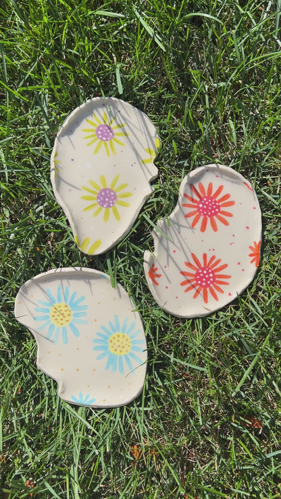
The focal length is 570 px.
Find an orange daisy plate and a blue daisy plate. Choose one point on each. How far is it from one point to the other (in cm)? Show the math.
Orange daisy plate: at (206, 243), depth ≈ 48.5 cm
Blue daisy plate: at (85, 335), depth ≈ 48.8 cm
Difference across the image ≈ 13.0 cm
Depth difference = 48.8 - 48.5 = 0.3 cm
Total distance = √(difference across the image² + depth difference²) = √(13.0² + 0.3²) = 13.0 cm
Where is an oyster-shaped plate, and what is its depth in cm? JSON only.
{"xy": [103, 170], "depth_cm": 47.9}
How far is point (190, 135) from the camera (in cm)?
49.5
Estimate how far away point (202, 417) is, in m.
0.49
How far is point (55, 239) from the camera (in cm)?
50.4
